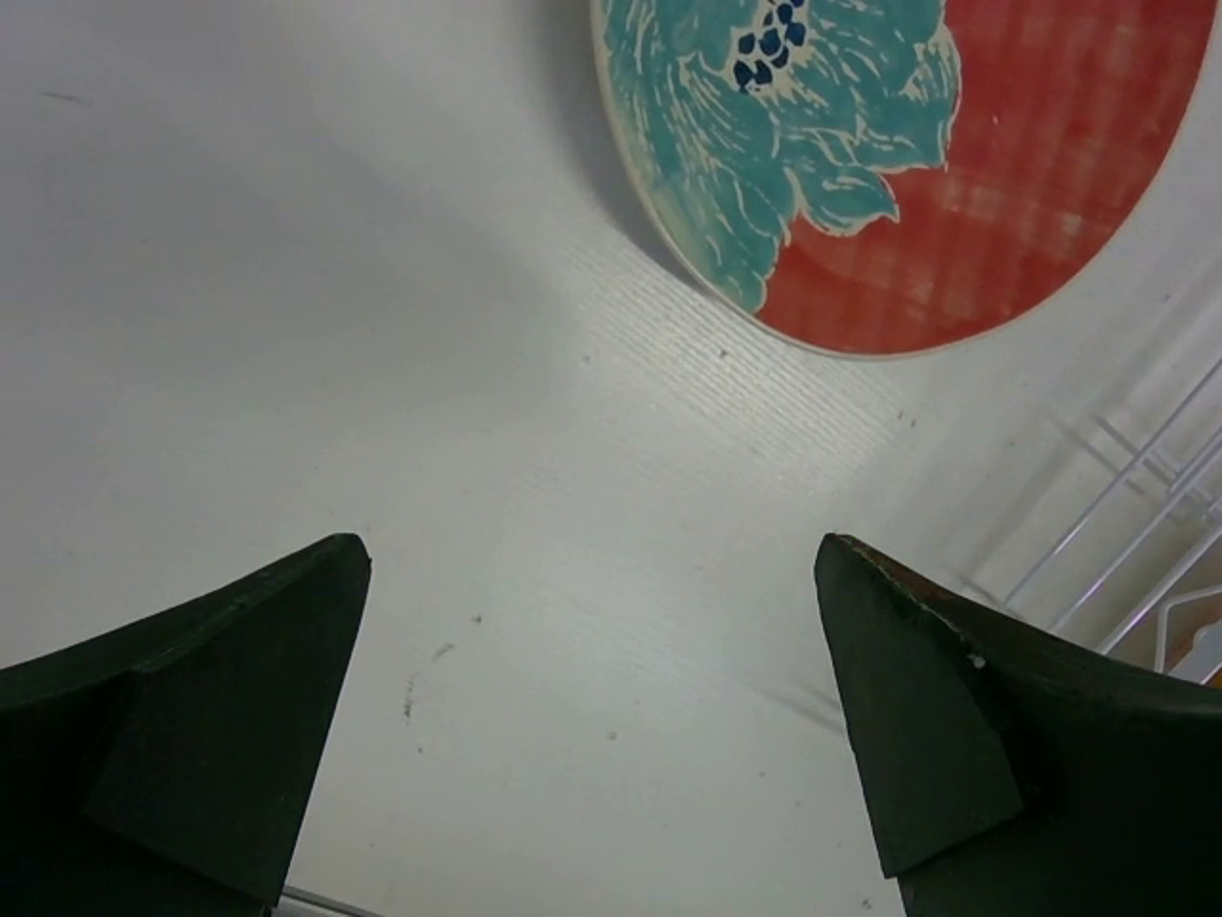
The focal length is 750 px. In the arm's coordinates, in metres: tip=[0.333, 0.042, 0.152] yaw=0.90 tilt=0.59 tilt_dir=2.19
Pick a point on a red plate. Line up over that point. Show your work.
Red plate: pixel (1032, 170)
Going straight down, the gripper lands at: (533, 391)
Gap right in the image ≈ 0.180 m
Gap up in the image ≈ 0.079 m
Image right, in the arm's axes = (cos(yaw), sin(yaw)) = (cos(0.90), sin(0.90)) = (0.622, 0.783)
Image up, in the arm's axes = (-sin(yaw), cos(yaw)) = (-0.783, 0.622)
Move = gap right × image right + gap up × image up = 0.180 × (0.622, 0.783) + 0.079 × (-0.783, 0.622) = (0.050, 0.190) m
Goal = tip + move = (0.333, 0.042) + (0.050, 0.190) = (0.383, 0.232) m
Distance to move = √(0.050² + 0.190²) = 0.196 m
Lined up already (within 0.02 m)? 0.196 ≥ 0.02, so no
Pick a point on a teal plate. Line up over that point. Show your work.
Teal plate: pixel (762, 136)
Going straight down, the gripper lands at: (533, 391)
Gap right in the image ≈ 0.076 m
Gap up in the image ≈ 0.089 m
Image right, in the arm's axes = (cos(yaw), sin(yaw)) = (cos(0.90), sin(0.90)) = (0.622, 0.783)
Image up, in the arm's axes = (-sin(yaw), cos(yaw)) = (-0.783, 0.622)
Move = gap right × image right + gap up × image up = 0.076 × (0.622, 0.783) + 0.089 × (-0.783, 0.622) = (-0.022, 0.115) m
Goal = tip + move = (0.333, 0.042) + (-0.022, 0.115) = (0.311, 0.157) m
Distance to move = √((-0.022)² + 0.115²) = 0.117 m
Lined up already (within 0.02 m)? 0.117 ≥ 0.02, so no
